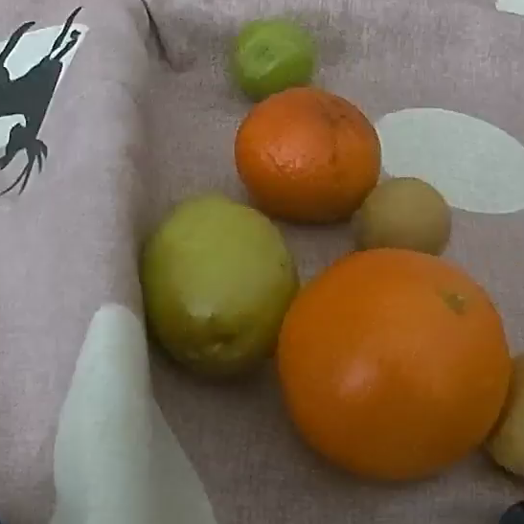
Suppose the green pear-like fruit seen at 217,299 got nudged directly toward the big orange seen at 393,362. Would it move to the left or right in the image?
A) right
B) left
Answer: A
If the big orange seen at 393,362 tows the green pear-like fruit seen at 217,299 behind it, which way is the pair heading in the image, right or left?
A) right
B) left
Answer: A
